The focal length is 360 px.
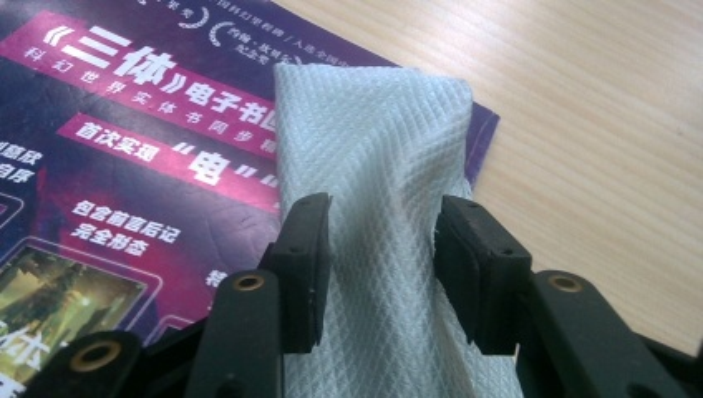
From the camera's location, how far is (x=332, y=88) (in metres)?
0.11

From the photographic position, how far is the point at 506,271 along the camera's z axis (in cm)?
6.5

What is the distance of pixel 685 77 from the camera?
19.5cm

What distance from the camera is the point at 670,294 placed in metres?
0.14

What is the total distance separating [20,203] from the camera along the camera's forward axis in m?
0.11

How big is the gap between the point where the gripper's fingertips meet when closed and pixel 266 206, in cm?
3.6

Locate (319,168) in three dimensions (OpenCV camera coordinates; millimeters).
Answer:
(-9, -9, 103)

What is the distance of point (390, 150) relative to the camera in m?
0.10

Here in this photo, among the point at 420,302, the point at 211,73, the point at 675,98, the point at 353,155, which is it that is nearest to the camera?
the point at 420,302

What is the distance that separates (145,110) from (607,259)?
179mm

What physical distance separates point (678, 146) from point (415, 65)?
5.20 inches

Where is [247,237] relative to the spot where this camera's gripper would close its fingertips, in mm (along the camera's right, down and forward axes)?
(-41, 6, 0)

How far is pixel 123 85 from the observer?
0.13 metres

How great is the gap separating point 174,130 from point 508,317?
0.12m

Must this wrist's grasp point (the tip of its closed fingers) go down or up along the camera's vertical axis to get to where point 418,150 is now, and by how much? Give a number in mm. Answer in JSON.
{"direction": "up", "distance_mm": 19}

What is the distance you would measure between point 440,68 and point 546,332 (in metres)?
0.14

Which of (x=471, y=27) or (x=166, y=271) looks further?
(x=471, y=27)

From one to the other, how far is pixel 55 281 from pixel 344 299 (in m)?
0.08

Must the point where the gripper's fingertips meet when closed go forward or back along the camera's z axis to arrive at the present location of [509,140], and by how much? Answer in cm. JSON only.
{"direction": "forward", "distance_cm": 4.3}

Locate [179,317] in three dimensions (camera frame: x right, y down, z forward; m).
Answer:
(-0.048, 0.033, 0.100)

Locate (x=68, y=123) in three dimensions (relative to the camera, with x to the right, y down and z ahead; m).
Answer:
(-0.094, -0.025, 0.119)

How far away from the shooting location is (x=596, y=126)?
0.553ft

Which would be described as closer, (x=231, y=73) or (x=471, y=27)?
(x=231, y=73)

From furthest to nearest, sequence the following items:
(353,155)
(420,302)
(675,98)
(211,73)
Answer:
(675,98), (211,73), (353,155), (420,302)

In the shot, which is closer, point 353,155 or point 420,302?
point 420,302

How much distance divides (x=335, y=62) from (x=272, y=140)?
0.05 metres

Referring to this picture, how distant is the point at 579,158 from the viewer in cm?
15.8
